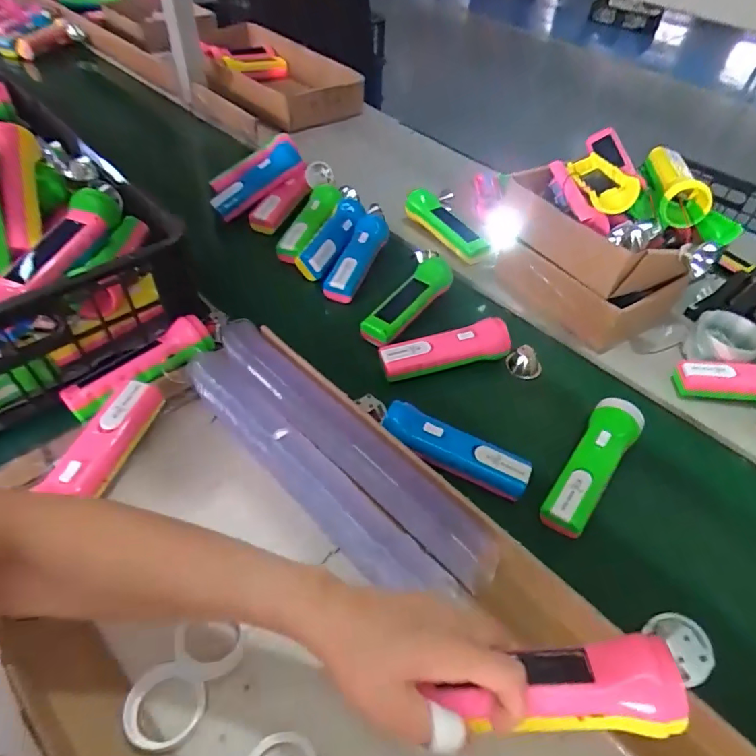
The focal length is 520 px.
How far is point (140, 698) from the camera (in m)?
0.367
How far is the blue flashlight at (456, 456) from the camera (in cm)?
52.3
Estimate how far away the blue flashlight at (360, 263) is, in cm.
72.7
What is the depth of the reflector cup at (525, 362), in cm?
65.0
